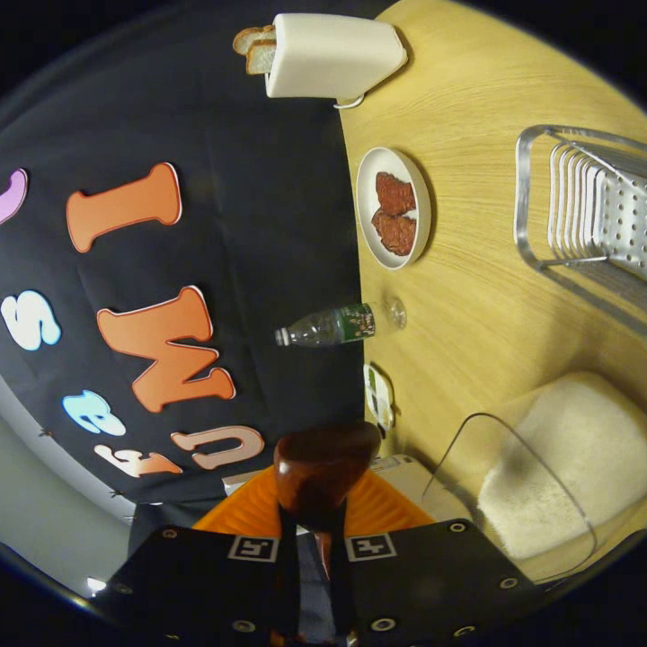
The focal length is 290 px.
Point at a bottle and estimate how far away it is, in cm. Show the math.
Pixel: (344, 324)
Edge pixels: (275, 338), (404, 312)
Apparent size = √((404 - 275)² + (338 - 312)²) = 132 px
Real size ≈ 21.6 cm
Depth = focal length · real size / apparent size = 290 · 21.6 / 132 = 47.5 cm
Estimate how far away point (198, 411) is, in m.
0.777
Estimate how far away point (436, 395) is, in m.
0.435
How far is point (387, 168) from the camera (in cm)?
34.8
